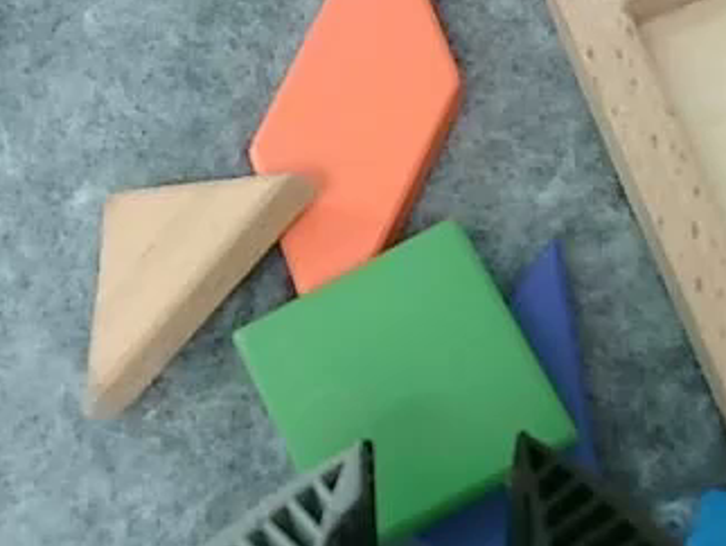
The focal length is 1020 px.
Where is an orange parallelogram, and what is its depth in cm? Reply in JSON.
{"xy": [366, 98], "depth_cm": 15.7}
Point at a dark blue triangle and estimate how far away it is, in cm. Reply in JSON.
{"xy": [546, 314], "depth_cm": 14.7}
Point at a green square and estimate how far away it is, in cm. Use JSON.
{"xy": [400, 368], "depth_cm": 13.7}
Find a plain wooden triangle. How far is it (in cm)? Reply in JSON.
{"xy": [181, 269], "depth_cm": 15.3}
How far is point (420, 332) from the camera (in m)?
0.138
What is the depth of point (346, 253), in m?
0.152
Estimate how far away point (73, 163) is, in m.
0.166
